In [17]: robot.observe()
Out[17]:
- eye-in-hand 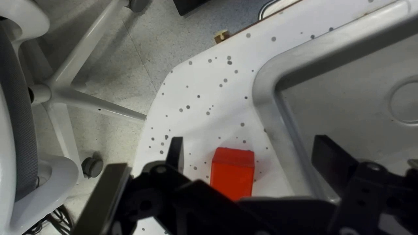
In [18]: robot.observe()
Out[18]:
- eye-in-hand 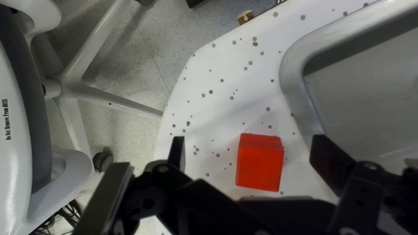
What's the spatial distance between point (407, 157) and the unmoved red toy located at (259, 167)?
Measured in 3D, the distance from point (407, 157) to the unmoved red toy located at (259, 167) is 17.7 centimetres.

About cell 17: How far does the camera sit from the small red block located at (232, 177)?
The depth of the small red block located at (232, 177) is 15.5 centimetres.

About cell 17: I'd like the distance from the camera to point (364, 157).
The distance from the camera to point (364, 157) is 23.8 centimetres.

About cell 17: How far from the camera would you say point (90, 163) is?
In camera coordinates, point (90, 163) has a depth of 83.0 centimetres.

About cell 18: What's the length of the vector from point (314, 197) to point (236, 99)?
The vector from point (314, 197) to point (236, 99) has a length of 9.5 centimetres.

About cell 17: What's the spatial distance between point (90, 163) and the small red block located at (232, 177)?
From point (90, 163) to the small red block located at (232, 177) it is 80.6 centimetres.

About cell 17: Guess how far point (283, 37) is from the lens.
The depth of point (283, 37) is 15.9 centimetres.

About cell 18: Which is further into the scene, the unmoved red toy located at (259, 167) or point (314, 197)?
For the unmoved red toy located at (259, 167) versus point (314, 197), the deeper object is point (314, 197).

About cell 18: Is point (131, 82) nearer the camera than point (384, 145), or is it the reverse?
The nearer to the camera, of point (131, 82) and point (384, 145), is point (384, 145).

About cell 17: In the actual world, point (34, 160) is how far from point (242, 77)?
Measured in 3D, the distance from point (34, 160) to point (242, 77) is 42.1 centimetres.

